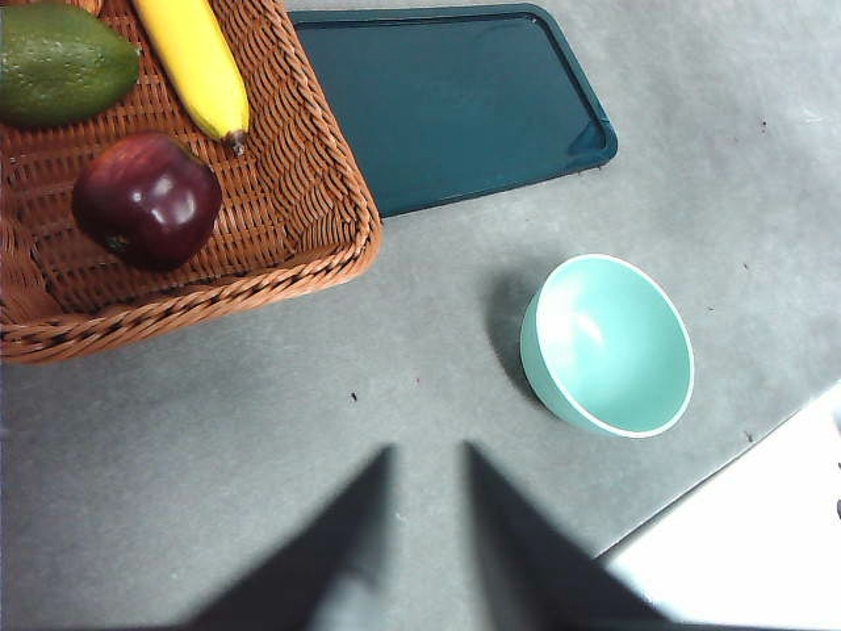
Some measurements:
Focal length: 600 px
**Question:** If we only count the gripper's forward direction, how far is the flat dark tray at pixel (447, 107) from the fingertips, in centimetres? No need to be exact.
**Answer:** 38

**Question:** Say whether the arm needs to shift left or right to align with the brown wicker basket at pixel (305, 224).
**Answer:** left

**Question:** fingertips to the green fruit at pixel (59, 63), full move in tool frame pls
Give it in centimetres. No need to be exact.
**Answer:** left 18, up 8, forward 21

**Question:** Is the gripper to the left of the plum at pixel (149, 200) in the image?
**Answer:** nope

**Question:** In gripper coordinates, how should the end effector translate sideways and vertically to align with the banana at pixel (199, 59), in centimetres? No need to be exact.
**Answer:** left 13, up 9

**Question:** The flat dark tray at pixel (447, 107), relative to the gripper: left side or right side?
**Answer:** right

